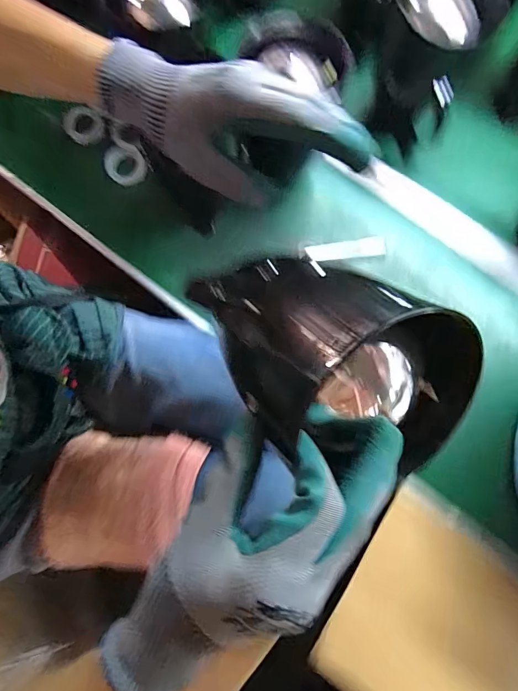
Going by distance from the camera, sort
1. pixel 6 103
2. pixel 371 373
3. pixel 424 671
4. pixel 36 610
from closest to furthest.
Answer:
pixel 371 373 < pixel 424 671 < pixel 36 610 < pixel 6 103

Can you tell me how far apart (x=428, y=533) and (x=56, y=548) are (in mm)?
431

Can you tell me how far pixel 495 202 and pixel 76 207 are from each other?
67.8 centimetres

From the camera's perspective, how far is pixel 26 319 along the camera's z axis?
460mm

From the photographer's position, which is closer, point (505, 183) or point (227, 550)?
point (227, 550)

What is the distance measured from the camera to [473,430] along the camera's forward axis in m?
0.606

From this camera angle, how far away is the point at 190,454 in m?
0.452

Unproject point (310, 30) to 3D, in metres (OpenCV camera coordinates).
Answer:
(0.060, -0.364, 0.477)

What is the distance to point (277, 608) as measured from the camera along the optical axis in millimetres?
185

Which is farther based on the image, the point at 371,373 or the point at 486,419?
the point at 486,419

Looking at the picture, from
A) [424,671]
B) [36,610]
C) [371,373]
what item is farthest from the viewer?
[36,610]

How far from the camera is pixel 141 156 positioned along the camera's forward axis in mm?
649

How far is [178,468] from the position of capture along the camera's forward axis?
437 millimetres

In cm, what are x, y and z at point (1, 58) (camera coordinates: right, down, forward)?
(-20.5, -22.8, 32.8)

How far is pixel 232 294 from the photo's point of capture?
335 mm

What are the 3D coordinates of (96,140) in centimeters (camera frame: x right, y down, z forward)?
(-25.3, -32.0, 64.3)

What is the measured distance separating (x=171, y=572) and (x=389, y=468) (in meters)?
0.128

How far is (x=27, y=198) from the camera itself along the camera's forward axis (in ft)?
2.099

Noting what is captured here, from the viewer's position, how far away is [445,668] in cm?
43.4

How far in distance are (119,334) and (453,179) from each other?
579mm

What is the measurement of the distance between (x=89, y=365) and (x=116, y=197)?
0.322 metres

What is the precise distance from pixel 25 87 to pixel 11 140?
0.361 m

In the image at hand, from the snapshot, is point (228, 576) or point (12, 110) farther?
point (12, 110)
